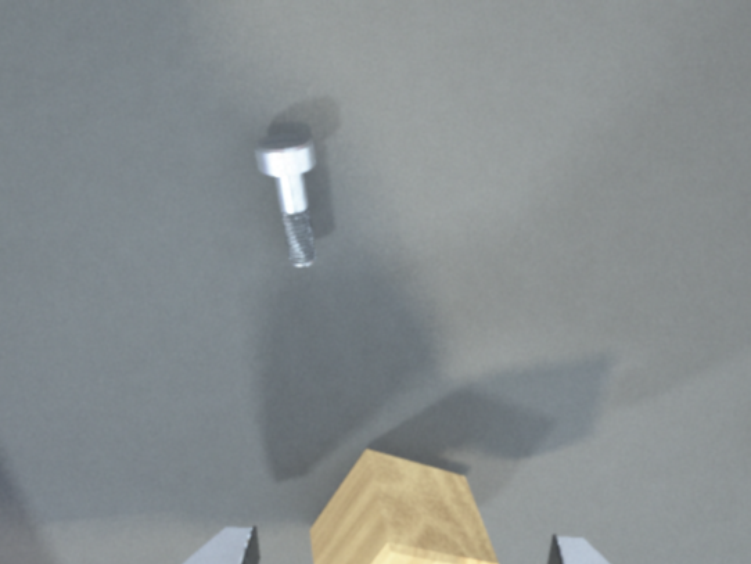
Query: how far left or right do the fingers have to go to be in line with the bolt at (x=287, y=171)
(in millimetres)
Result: left by 18 millimetres
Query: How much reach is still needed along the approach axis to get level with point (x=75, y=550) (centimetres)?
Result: 0.5 centimetres
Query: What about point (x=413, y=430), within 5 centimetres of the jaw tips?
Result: yes
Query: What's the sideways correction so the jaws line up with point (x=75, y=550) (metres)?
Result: left by 0.078 metres
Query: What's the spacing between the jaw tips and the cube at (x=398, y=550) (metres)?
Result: 0.011 metres
